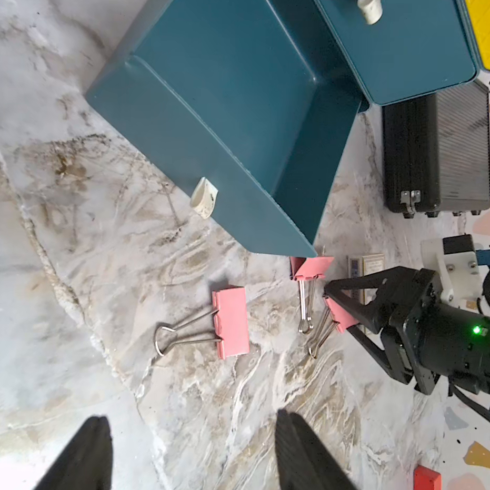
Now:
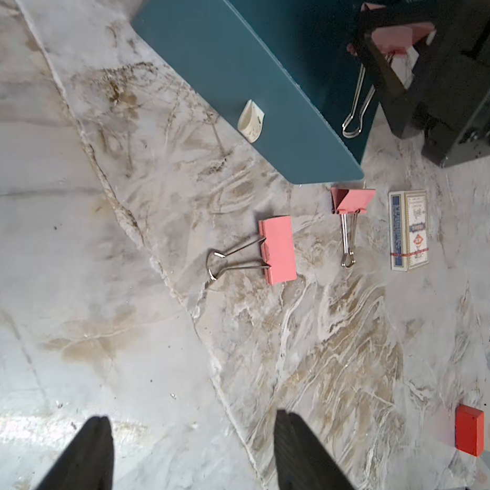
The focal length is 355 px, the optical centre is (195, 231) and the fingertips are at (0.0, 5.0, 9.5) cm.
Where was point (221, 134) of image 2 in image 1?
[176, 204]
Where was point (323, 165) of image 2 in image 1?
[275, 240]
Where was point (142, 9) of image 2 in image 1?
[96, 84]
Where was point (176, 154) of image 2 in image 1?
[126, 226]
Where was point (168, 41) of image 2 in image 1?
[120, 117]
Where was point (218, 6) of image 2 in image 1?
[167, 96]
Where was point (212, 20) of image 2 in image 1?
[162, 106]
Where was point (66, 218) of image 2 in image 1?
out of view
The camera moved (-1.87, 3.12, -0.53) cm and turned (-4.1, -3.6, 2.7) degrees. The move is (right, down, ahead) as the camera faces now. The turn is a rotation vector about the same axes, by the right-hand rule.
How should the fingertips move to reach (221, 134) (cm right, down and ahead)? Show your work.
Match in image 1: (176, 204)
Lens distortion: small, but non-square pixels can throw off triangulation
Depth by eye: about 27.0 cm
Right of the camera: about 2.0 cm
Down from the camera: about -7.0 cm
From the fingertips = (right, down, depth) - fingertips = (2.0, -7.0, 27.0) - (0.0, 5.0, 9.5) = (2.0, -12.0, 17.5) cm
If I closed now, would that point be between the fingertips? no
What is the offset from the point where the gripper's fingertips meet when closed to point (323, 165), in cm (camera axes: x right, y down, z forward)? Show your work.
Match in image 1: (275, 240)
Lens distortion: small, but non-square pixels can throw off triangulation
Depth by eye: about 27.3 cm
Right of the camera: about 9.8 cm
Down from the camera: about -4.8 cm
From the fingertips = (right, down, depth) - fingertips = (9.8, -4.8, 27.3) - (0.0, 5.0, 9.5) = (9.8, -9.8, 17.8) cm
If I closed now, would that point be between the fingertips? no
